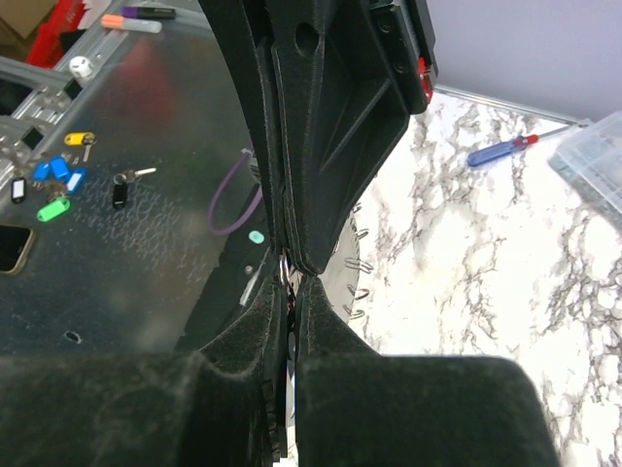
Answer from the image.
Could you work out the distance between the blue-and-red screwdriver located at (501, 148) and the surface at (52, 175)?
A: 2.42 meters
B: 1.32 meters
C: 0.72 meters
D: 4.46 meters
C
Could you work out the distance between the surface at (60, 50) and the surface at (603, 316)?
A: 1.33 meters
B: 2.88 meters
A
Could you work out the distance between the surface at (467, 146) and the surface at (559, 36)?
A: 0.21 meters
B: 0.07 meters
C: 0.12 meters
A
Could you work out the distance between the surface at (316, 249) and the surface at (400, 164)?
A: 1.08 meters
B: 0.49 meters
B
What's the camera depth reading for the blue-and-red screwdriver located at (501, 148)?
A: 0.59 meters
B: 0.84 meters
A
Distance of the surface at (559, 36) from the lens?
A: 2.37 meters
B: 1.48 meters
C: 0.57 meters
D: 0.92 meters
C
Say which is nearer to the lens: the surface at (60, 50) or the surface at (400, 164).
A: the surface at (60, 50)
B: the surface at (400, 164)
B
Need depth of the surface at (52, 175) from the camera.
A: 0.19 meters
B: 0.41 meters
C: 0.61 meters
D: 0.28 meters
C
